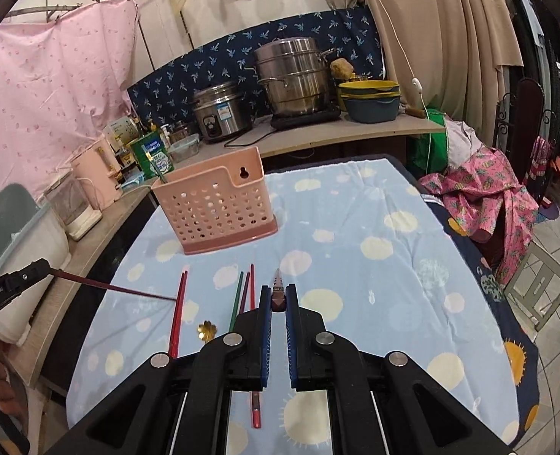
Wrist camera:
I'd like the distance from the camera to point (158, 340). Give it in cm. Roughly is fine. 29 cm
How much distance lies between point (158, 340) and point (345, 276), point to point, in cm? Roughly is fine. 29 cm
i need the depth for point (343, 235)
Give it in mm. 367 mm
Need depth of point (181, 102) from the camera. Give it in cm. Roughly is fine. 114 cm
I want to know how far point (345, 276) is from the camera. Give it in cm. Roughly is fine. 31 cm
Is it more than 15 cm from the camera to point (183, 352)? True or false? True
